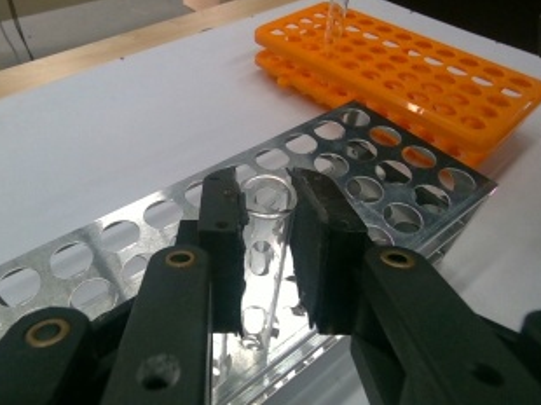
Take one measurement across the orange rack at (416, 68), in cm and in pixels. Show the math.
True size: about 24.4 cm
Edges: (257, 28), (516, 127)
Size in the image = sqrt((516 - 257)^2 + (127 - 28)^2) = 277 px
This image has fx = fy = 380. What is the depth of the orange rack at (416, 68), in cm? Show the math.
Distance from the camera = focal length * true size / size in the image = 380 * 24.4 / 277 = 33.5 cm
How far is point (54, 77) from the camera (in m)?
0.445
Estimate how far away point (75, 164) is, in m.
0.318
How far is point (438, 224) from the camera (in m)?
0.183
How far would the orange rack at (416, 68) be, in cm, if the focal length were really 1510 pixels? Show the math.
Distance from the camera = focal length * true size / size in the image = 1510 * 24.4 / 277 = 133.0 cm
